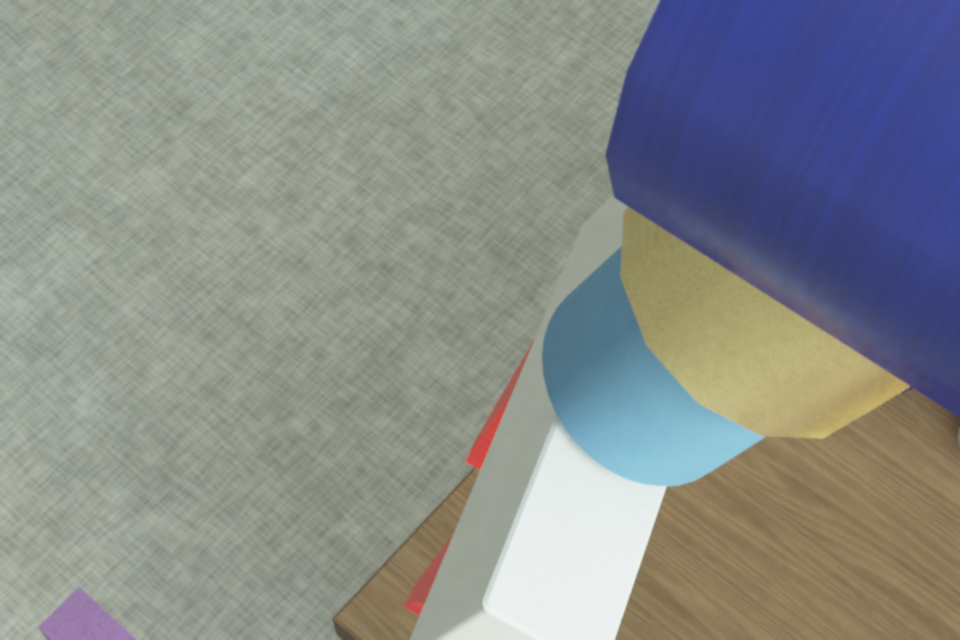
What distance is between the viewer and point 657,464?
384 millimetres

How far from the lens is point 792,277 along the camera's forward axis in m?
0.29

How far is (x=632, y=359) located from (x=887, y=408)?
544mm

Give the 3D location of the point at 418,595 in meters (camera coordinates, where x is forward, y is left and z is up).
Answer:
(0.463, 0.017, -0.076)

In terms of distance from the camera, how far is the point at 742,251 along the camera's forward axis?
301 mm

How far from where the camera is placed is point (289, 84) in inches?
80.24

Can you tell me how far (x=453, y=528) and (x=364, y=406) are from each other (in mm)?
988

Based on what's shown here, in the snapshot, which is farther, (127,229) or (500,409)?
(127,229)

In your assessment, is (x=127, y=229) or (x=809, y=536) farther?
(x=127, y=229)

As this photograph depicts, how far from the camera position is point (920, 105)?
0.872 feet

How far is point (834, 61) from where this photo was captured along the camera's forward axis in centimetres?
27.1

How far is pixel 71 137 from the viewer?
2008 mm

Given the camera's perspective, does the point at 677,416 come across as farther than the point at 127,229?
No

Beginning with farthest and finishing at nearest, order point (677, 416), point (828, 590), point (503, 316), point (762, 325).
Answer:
point (503, 316) → point (828, 590) → point (677, 416) → point (762, 325)

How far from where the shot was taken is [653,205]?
312 mm

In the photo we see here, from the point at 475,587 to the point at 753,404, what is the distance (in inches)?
3.22

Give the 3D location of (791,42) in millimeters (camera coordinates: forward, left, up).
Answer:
(274, -51, 45)

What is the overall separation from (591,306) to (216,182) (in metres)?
1.64

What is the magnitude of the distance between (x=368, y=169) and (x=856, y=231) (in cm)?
171.8

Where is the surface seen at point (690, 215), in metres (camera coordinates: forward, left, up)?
(0.303, -0.038, 0.019)

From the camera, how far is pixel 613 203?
1.513ft

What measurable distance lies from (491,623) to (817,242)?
131 millimetres

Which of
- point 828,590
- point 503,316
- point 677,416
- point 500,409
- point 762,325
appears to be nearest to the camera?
point 762,325
